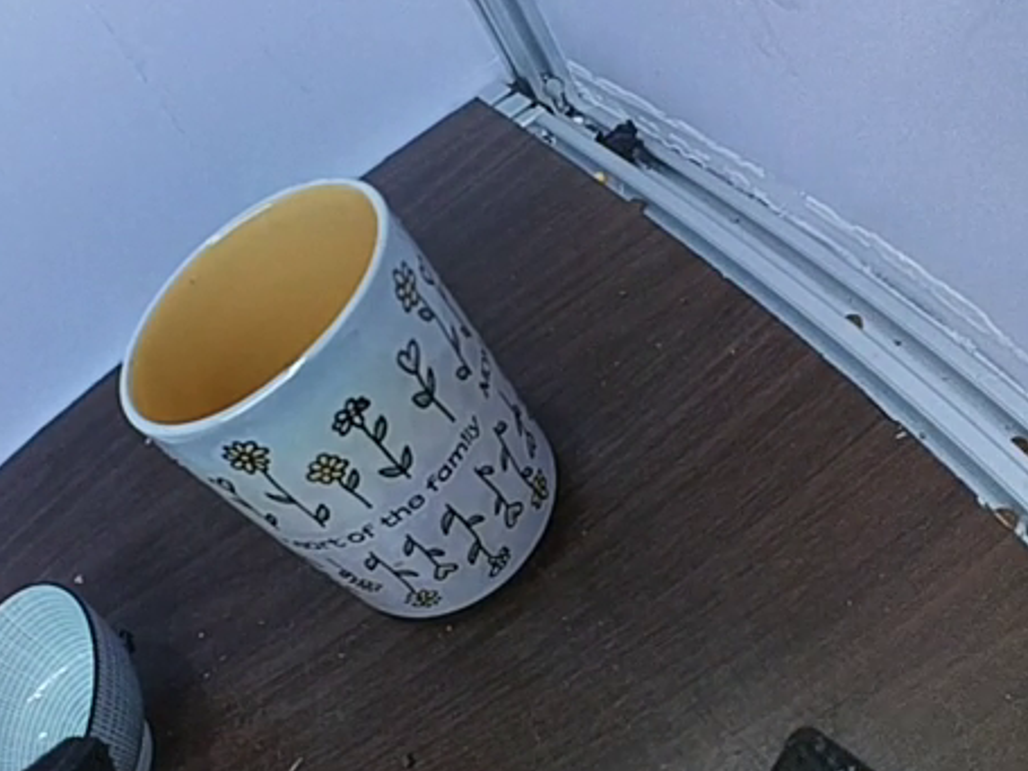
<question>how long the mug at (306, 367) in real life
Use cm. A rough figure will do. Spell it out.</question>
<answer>fourteen centimetres</answer>
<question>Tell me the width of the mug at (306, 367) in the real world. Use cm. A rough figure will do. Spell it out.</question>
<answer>eight centimetres</answer>
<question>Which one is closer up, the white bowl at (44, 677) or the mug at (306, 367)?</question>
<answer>the mug</answer>
